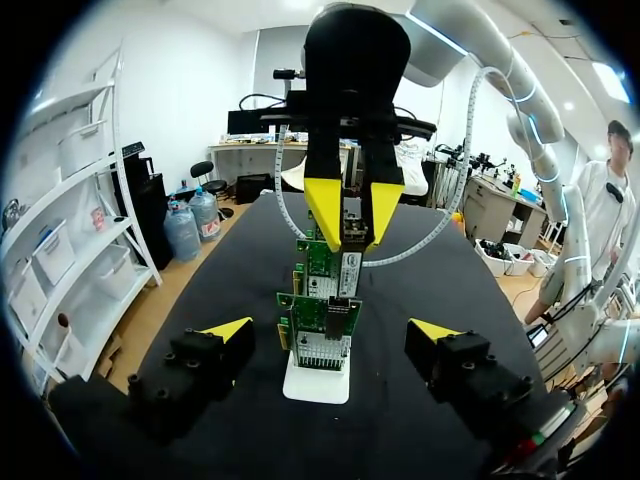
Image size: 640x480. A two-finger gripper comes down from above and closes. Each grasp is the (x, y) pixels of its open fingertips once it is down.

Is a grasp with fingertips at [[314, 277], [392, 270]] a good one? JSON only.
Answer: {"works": true}

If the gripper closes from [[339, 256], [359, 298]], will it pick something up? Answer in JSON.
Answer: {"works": true}

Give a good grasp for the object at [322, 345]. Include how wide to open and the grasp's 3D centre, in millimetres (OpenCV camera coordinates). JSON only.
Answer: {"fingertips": [[265, 288], [379, 274]], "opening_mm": 87, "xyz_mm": [-3, 27, 150]}

